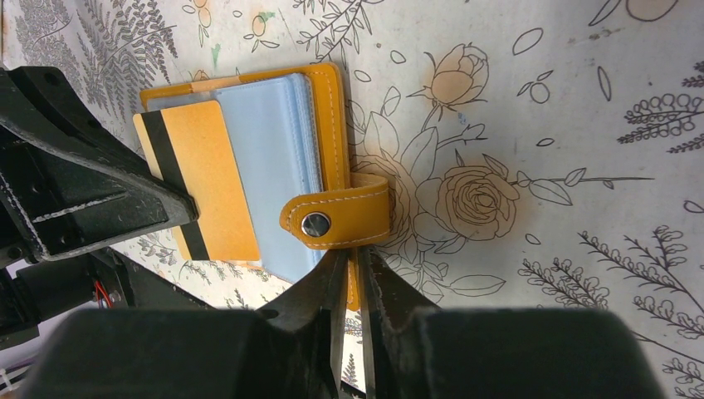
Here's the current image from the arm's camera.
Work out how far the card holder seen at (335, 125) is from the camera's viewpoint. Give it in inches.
Depth: 5.3 inches.
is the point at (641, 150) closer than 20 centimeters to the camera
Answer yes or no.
Yes
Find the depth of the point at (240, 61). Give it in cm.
16.5 centimeters.
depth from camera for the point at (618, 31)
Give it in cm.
Roughly 8.3 centimeters from the viewpoint.
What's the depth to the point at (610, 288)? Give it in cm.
It's 10.0 centimeters away.
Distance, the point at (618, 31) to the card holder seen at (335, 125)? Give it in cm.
Roughly 8.6 centimeters.
